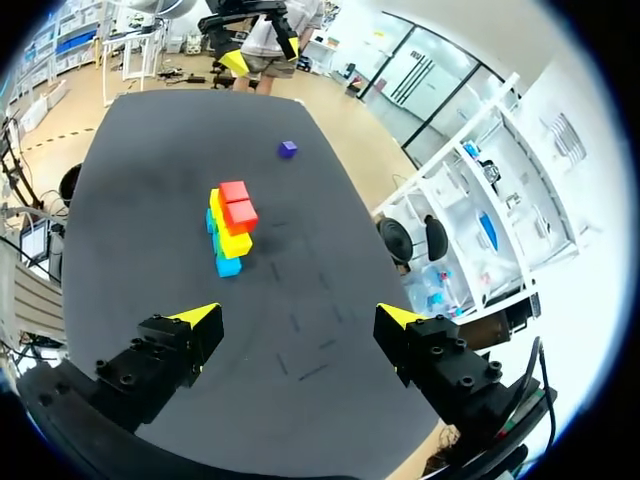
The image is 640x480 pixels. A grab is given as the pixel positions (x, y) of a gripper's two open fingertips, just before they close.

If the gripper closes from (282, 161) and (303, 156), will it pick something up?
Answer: No

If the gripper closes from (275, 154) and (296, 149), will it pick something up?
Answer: Yes

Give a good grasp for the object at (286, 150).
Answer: [[276, 143], [292, 161]]

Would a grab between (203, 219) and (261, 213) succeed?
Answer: Yes

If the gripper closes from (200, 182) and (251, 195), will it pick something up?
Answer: No

